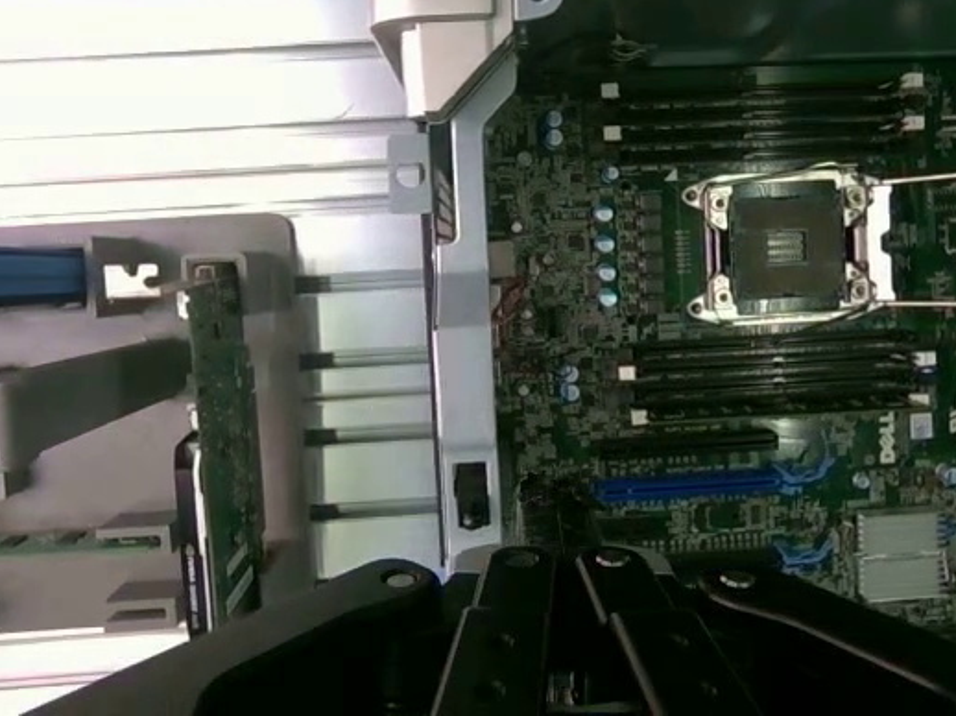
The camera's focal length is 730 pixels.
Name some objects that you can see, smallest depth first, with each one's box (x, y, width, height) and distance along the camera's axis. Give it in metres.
1. green circuit board: [186, 262, 78, 362]; 0.317 m
2. blue plastic part: [773, 535, 61, 37]; 0.359 m
3. blue plastic part: [592, 456, 242, 48]; 0.360 m

